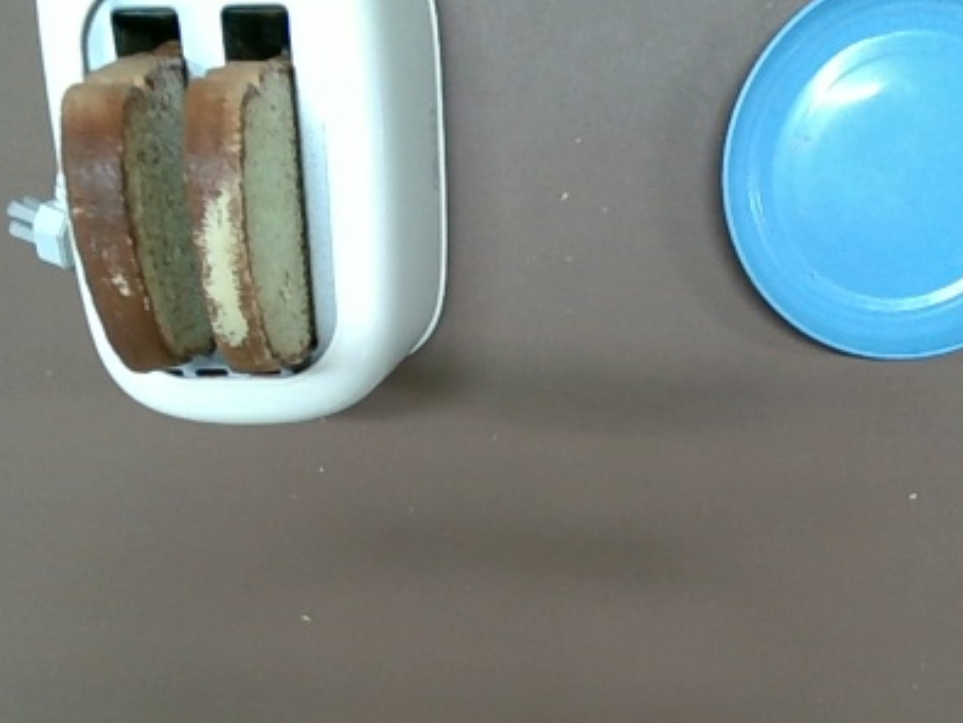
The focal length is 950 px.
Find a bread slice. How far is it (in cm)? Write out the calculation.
Pixel: (125, 111)
Edge pixels: (118, 59), (149, 370)
Apparent size = √((149 - 118)² + (370 - 59)²) = 313 px
Physical size ≈ 10.7 cm
Distance from the camera = focal length × physical size / apparent size = 950 × 10.7 / 313 = 32.5 cm
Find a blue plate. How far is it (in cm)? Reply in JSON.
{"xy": [917, 142], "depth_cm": 49.6}
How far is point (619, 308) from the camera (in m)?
0.535
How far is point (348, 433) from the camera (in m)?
0.562
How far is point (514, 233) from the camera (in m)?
0.524
